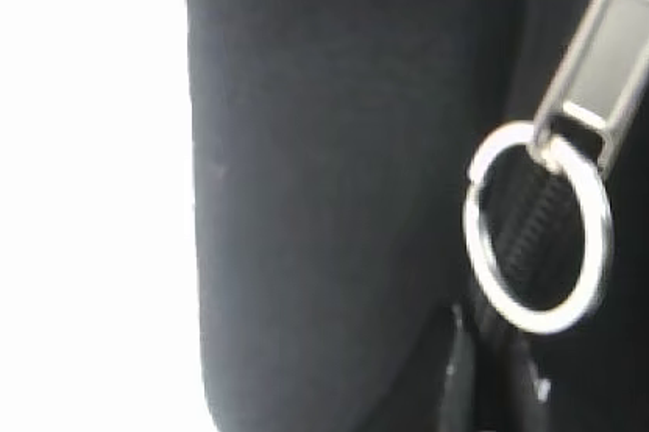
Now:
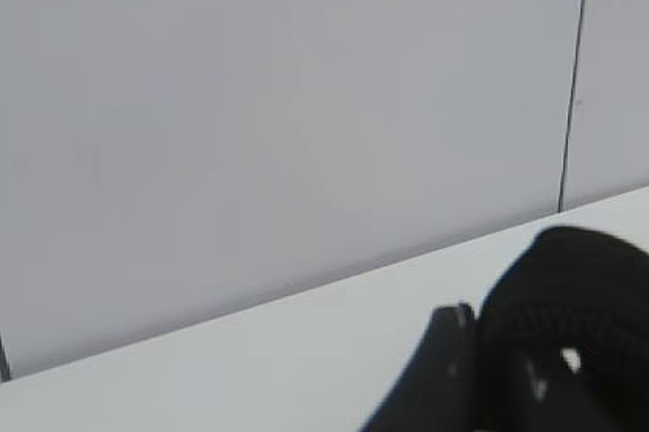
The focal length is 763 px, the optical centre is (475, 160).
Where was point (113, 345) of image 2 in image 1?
out of view
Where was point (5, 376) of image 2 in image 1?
out of view
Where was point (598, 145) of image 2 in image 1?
out of view
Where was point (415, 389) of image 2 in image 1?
on the gripper
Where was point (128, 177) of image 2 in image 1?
out of view
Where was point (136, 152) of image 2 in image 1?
out of view
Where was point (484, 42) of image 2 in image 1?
out of view
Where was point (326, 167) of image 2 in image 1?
out of view
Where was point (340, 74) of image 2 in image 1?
out of view
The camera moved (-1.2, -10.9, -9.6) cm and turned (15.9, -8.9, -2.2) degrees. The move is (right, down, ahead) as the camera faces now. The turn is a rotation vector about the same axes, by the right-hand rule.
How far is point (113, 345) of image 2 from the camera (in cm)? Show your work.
Same point in image 1: out of view, so can't triangulate
Estimated depth ~ 43.7 cm
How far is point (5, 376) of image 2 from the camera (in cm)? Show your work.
Same point in image 1: out of view, so can't triangulate
Estimated depth ~ 40.7 cm
